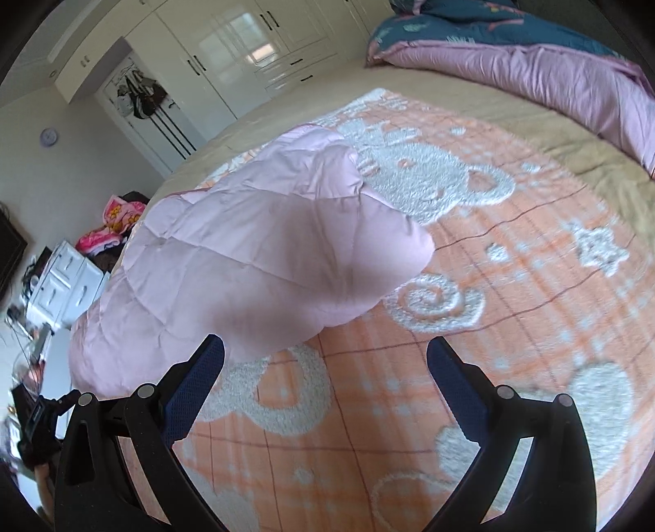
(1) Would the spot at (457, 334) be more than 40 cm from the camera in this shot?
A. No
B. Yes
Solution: A. No
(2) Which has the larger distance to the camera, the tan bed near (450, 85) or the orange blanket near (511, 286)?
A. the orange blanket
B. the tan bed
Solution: B. the tan bed
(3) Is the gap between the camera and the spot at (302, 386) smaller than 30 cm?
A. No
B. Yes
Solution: B. Yes
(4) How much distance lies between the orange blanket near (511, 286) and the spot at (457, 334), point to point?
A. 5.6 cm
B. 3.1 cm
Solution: A. 5.6 cm
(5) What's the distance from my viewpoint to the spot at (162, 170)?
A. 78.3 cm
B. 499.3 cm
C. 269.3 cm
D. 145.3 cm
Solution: C. 269.3 cm
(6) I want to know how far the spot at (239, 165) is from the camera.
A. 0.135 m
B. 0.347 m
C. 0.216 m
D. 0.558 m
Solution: D. 0.558 m
